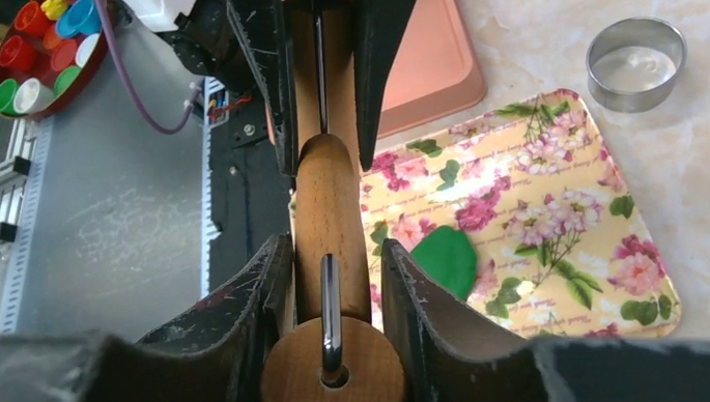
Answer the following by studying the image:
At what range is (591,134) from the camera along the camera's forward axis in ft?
1.237

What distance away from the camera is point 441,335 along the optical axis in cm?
7.5

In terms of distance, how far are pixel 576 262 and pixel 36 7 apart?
1.001 metres

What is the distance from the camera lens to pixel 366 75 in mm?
157

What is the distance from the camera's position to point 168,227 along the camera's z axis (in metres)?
0.559

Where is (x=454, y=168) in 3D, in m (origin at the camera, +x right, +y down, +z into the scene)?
(0.094, -0.031, 0.422)

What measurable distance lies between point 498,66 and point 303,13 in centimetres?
31.9

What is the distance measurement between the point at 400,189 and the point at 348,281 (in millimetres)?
321

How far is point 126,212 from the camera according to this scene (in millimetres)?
603

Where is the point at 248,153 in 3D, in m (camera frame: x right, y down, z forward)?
(-0.129, -0.057, 0.541)

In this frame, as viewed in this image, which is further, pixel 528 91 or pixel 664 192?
pixel 528 91

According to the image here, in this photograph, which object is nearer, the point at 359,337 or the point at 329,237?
the point at 359,337

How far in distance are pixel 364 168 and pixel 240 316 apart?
0.359 ft

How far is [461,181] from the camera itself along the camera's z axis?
0.414m

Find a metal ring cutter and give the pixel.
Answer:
[635, 62]

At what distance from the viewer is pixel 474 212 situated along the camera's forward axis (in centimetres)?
39.9

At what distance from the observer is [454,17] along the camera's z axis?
17.25 inches

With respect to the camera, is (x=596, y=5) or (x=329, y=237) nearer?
(x=329, y=237)
